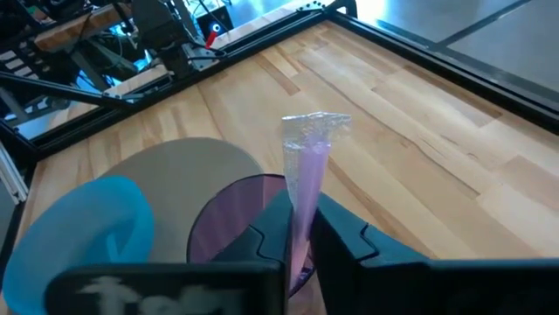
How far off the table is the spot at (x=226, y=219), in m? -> It's 0.142 m up.
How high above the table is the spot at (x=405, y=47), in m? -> Its height is 0.016 m.
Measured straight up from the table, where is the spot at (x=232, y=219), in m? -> It's 0.139 m up.
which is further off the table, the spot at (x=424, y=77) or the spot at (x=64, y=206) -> The spot at (x=64, y=206) is higher.
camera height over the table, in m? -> It's 0.309 m up.
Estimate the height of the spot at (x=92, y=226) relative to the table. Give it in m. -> Its height is 0.020 m.
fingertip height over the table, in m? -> The drop is 0.216 m.
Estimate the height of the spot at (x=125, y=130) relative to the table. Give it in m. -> It's 0.000 m up.
